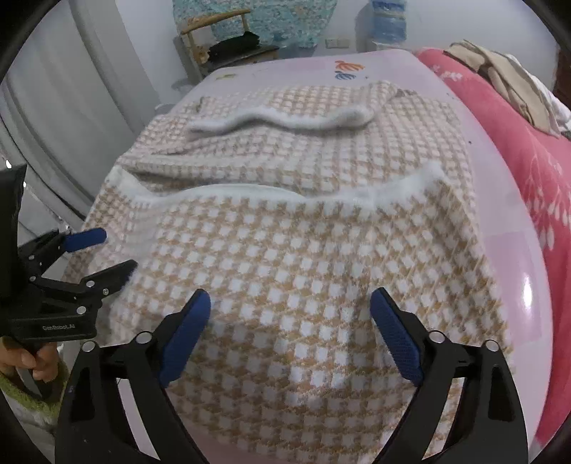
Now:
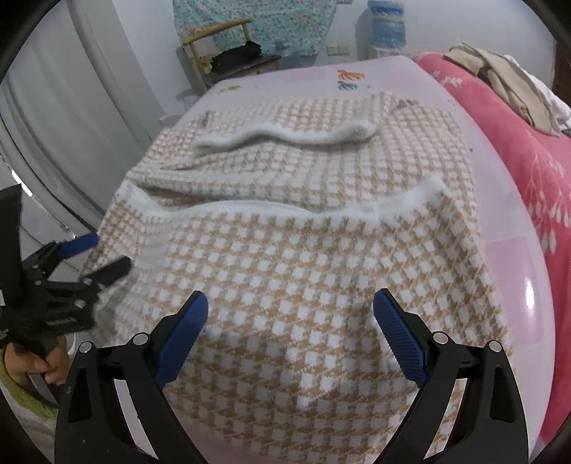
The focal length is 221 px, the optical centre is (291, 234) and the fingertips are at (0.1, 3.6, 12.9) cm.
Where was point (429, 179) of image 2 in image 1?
[427, 166]
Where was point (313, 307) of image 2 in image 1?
[304, 296]
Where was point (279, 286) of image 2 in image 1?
[269, 273]
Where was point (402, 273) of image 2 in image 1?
[399, 262]
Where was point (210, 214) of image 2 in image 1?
[199, 198]
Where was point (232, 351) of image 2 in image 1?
[217, 341]
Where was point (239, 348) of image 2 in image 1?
[225, 338]
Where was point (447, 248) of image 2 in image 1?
[445, 238]
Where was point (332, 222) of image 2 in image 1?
[325, 207]
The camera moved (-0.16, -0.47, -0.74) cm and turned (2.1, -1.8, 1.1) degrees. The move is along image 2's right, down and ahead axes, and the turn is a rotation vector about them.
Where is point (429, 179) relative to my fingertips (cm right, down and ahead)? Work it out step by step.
In image 1: (427, 166)
Lens distortion: too large to triangulate
Estimated depth ≈ 14.0 cm
Right of the camera ≈ 10.5 cm
Down from the camera ≈ -4.2 cm
Offset = (right, down, depth) − fingertips = (10.5, -4.2, 14.0) − (0.1, 3.6, 12.9) = (10.4, -7.8, 1.1) cm
If I closed now, would that point be between the fingertips? no
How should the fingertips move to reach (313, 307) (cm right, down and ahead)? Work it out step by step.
In image 1: (304, 296)
Lens distortion: small
Without the rotation = (304, 296) rotated by (-2.1, 1.8, -1.1) degrees = (312, 305)
Parallax in y = 305 − 307 = -2 px, too small to triangulate
Estimated depth ≈ 12.3 cm
Right of the camera ≈ 1.3 cm
Down from the camera ≈ 4.3 cm
Offset = (right, down, depth) − fingertips = (1.3, 4.3, 12.3) − (0.1, 3.6, 12.9) = (1.2, 0.7, -0.6) cm
If I closed now, would that point be between the fingertips? yes
